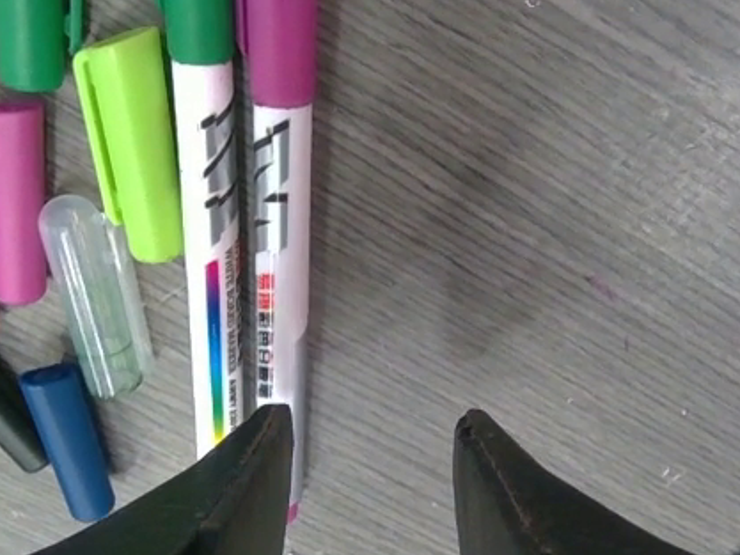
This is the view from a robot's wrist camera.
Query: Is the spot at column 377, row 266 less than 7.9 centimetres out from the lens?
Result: No.
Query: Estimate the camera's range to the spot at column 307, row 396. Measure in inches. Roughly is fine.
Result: ~7 inches.
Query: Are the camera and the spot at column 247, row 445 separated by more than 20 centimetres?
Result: No.
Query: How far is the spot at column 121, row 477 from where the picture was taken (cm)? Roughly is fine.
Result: ~19 centimetres.
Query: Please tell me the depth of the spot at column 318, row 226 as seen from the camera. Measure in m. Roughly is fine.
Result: ~0.15 metres.
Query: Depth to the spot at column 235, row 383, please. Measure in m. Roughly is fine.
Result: ~0.16 metres.
